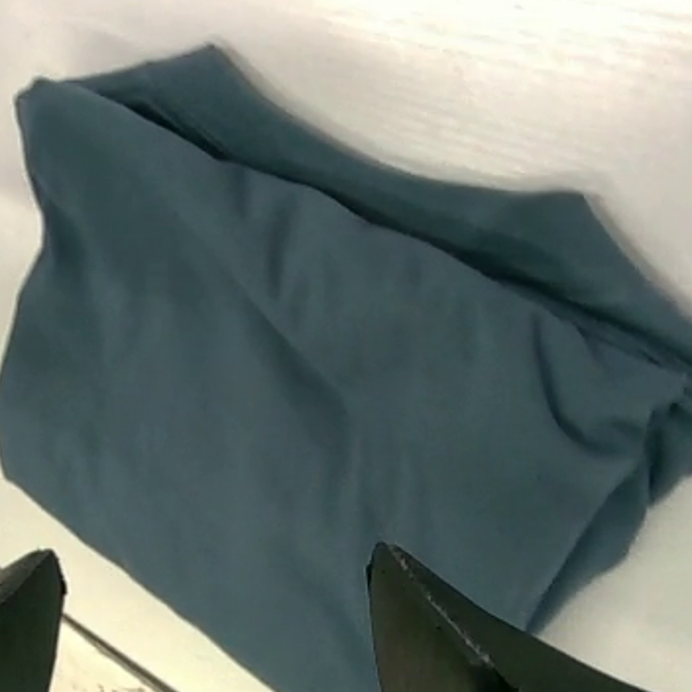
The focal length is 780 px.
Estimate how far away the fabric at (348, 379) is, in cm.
27.3
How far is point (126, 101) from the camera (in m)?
0.29
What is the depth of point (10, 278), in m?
0.38
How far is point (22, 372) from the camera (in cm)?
34.3
